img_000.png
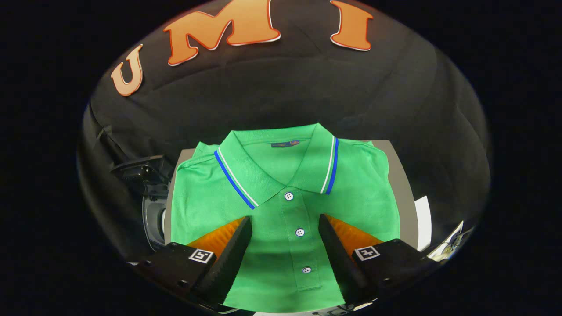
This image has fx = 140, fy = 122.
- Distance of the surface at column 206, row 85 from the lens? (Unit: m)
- 0.40 m
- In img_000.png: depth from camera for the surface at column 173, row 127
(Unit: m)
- 0.54 m
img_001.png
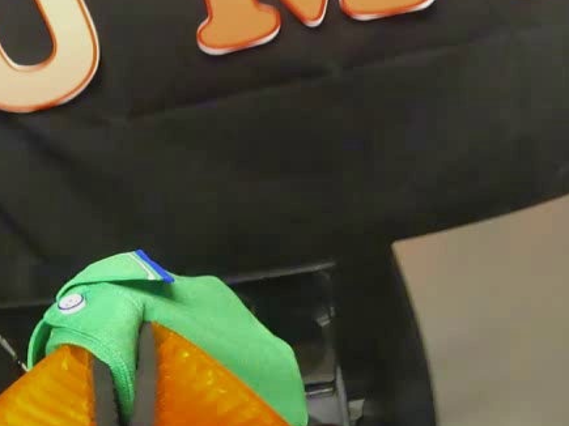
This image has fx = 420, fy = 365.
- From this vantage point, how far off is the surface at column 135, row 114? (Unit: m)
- 0.59 m
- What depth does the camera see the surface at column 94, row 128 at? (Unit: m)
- 0.60 m
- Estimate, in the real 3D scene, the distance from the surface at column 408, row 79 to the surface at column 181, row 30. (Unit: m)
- 0.36 m
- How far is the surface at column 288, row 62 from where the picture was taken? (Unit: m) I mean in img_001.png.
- 0.57 m
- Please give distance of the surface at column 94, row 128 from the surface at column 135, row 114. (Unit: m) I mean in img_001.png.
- 0.08 m
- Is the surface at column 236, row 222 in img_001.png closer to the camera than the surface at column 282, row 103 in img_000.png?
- no
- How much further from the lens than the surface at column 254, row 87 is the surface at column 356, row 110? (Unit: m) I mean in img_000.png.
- 0.13 m
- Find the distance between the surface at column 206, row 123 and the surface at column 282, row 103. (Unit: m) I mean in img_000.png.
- 0.37 m
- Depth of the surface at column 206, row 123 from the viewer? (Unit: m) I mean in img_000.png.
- 0.57 m
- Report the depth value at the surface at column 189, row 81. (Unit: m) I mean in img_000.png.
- 0.36 m
